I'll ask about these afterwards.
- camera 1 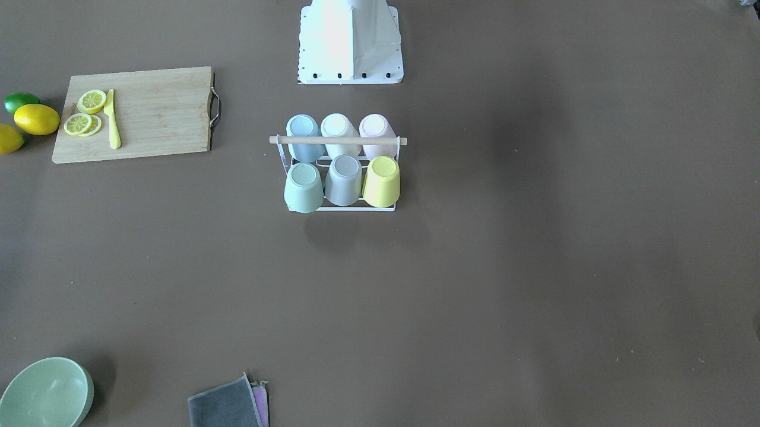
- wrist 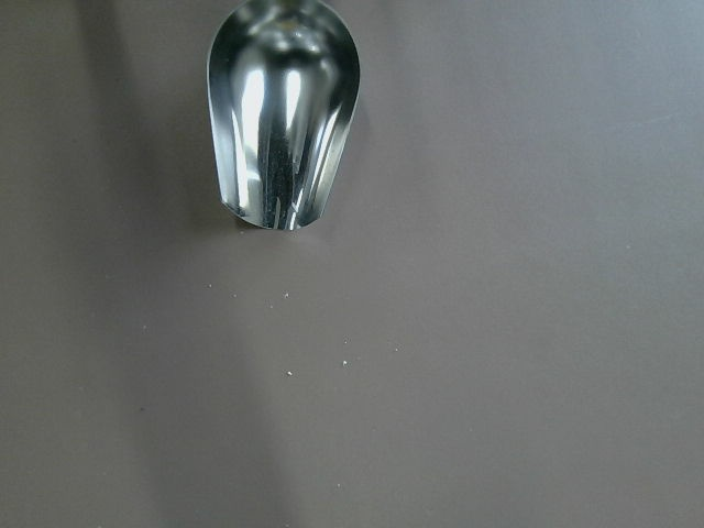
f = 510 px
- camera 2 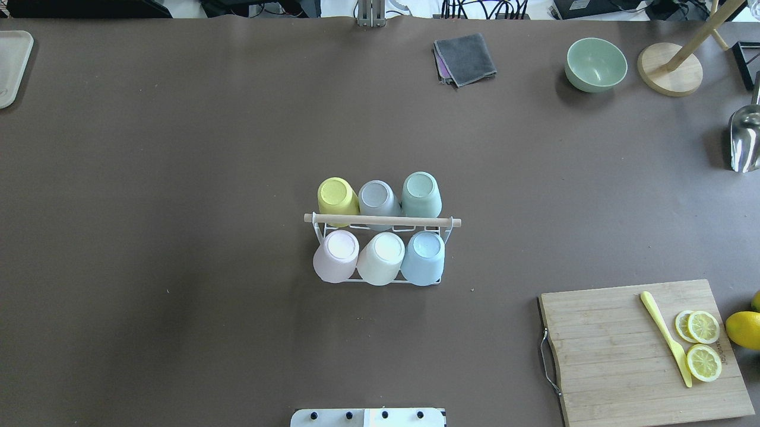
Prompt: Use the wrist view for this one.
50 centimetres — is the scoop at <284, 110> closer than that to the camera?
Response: Yes

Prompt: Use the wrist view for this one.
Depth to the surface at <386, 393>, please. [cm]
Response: 36 centimetres

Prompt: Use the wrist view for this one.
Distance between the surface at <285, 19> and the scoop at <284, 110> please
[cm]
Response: 6 centimetres

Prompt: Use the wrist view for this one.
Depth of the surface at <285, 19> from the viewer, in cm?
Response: 32 centimetres

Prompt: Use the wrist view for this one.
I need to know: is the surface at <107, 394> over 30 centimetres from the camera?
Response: Yes

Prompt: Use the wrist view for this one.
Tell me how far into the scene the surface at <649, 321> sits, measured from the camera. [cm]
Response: 37 centimetres

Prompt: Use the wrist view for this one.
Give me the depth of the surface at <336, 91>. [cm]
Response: 33 centimetres

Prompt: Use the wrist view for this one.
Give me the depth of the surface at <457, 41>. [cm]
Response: 36 centimetres

